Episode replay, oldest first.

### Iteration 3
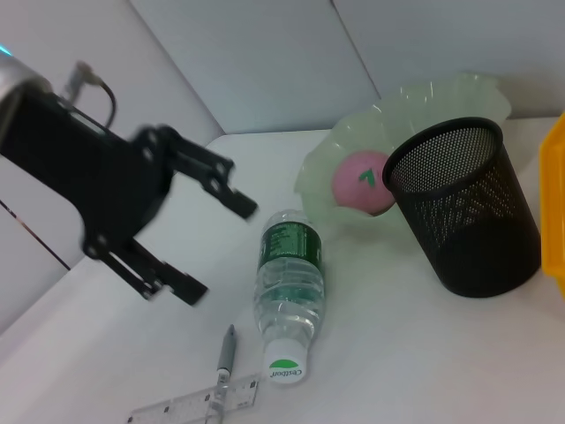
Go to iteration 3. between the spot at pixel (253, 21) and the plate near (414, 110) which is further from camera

the spot at pixel (253, 21)


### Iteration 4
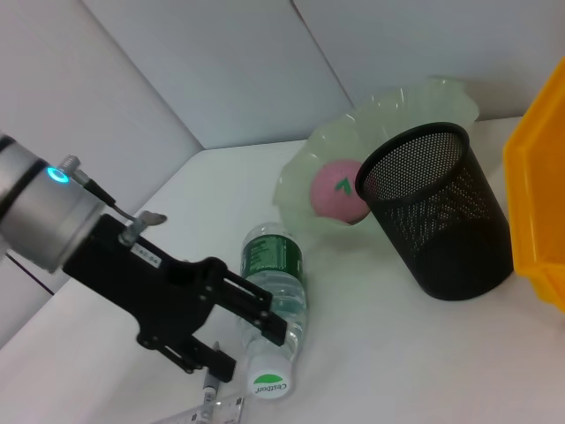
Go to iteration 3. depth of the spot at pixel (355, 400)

about 14.8 inches

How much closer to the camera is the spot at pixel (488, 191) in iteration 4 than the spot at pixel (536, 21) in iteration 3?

3.5 inches

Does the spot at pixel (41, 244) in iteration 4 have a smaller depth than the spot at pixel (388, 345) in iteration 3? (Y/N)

Y

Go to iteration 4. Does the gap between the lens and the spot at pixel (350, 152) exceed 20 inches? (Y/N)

Y

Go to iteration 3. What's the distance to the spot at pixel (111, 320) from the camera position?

about 26.1 inches

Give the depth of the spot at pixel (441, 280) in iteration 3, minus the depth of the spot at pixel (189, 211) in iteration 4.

-16.0 inches

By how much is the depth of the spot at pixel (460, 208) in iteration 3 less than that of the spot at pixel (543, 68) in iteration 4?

4.9 inches

